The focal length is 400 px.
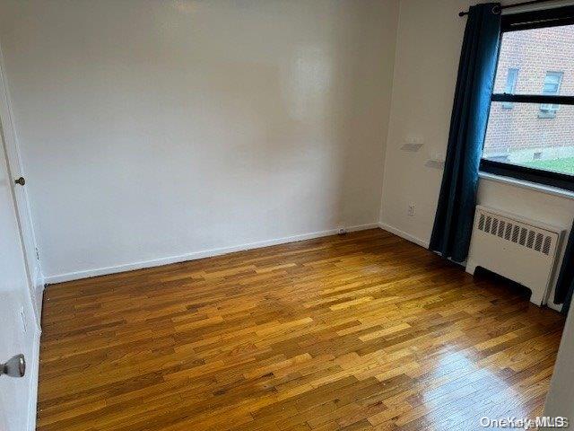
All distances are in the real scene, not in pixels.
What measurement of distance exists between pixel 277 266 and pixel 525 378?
2.00m

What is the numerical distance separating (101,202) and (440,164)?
3.01 m

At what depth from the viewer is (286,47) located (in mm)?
3523

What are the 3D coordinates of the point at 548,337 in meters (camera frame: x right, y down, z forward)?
(1.69, 0.79, 2.56)

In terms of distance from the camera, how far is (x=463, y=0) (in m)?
3.32

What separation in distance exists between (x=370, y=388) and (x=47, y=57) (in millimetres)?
2982

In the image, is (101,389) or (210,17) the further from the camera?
(210,17)

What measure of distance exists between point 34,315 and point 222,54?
2352 millimetres

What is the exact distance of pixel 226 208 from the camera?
367cm

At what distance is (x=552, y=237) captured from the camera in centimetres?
282

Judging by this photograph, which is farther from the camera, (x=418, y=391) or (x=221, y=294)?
(x=221, y=294)

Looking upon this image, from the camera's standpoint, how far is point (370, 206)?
4480 mm

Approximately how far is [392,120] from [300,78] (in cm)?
116

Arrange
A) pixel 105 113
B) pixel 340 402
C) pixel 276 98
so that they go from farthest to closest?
pixel 276 98
pixel 105 113
pixel 340 402

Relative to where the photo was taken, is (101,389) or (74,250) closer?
(101,389)

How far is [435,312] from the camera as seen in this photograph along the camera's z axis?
2844mm

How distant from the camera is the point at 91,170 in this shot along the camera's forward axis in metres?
3.06

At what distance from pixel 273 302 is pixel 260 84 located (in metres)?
1.89

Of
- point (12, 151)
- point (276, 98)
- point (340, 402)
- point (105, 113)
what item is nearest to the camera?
point (340, 402)

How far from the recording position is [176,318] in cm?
270

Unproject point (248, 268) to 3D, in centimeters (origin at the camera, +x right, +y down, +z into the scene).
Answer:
(-33, 47, 347)

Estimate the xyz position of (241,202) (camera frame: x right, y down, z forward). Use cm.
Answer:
(-43, -12, 372)

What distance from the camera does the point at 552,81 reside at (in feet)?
9.50
